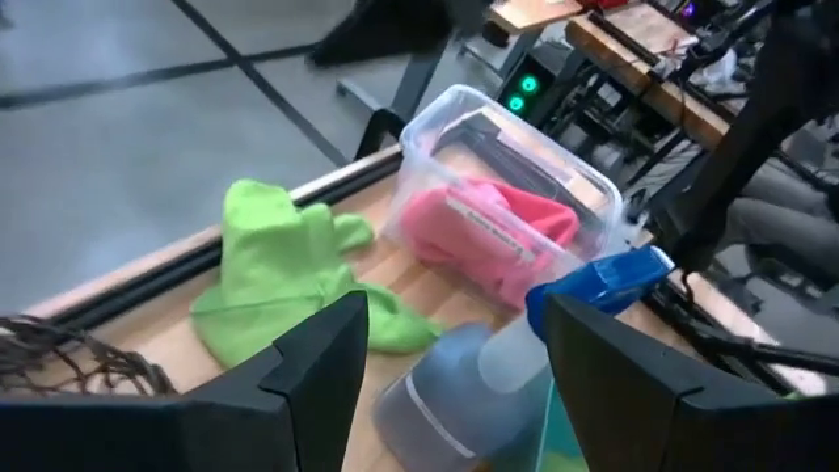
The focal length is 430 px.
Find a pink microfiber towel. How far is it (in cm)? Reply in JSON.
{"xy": [459, 231], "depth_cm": 46.8}
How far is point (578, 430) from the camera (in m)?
0.09
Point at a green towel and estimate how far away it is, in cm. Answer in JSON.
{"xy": [286, 273], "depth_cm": 41.8}
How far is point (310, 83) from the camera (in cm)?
212.9
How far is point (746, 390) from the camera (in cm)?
6.2
